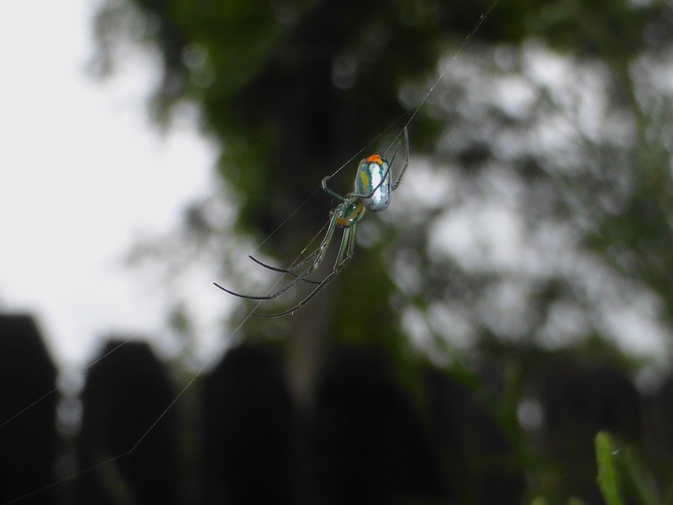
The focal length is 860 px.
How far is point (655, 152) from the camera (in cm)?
11.2
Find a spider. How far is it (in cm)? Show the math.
Position in the image: (340, 218)
Edges: (262, 316), (408, 133)
Span in pixels = √((408 − 262)² + (316 − 133)²) = 234 px
Real span ≈ 2.3 cm
Depth = focal length × real span ÷ span in pixels = 860 × 2.3 ÷ 234 = 8.5 cm
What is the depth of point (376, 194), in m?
0.081
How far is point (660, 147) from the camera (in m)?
0.111
